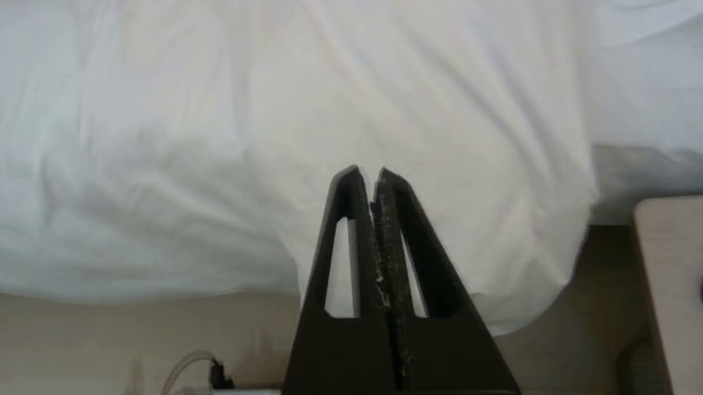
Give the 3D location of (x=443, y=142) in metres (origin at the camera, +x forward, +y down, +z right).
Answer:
(0.390, -0.048, 0.079)

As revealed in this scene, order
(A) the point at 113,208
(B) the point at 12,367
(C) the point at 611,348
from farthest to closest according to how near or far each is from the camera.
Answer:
(B) the point at 12,367, (C) the point at 611,348, (A) the point at 113,208

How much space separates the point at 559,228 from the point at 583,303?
0.568 metres

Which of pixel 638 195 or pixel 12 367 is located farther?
pixel 12 367

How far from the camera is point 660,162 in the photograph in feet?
1.423

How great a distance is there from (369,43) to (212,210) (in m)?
0.288

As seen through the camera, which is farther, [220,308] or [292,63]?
[220,308]

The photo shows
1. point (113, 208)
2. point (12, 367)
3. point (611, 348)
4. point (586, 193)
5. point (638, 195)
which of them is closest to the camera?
point (586, 193)

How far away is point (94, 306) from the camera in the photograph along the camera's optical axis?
1073mm

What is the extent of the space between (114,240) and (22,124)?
0.638 feet

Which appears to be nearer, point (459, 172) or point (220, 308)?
point (459, 172)

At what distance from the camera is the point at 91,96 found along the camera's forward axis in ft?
1.726

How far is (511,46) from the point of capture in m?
0.369

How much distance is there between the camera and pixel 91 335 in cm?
104.4

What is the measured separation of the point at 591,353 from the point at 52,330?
1.214m

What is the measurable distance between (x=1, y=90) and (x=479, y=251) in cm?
61.7

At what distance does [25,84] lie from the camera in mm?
551

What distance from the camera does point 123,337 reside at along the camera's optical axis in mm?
1027

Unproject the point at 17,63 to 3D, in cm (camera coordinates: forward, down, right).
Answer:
(55.6, -17.2, -42.7)

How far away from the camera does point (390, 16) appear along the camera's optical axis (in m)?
0.397

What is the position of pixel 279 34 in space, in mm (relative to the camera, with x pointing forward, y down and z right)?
(423, -155, -69)

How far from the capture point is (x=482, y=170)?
39.3 centimetres

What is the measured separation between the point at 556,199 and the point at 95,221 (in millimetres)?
584
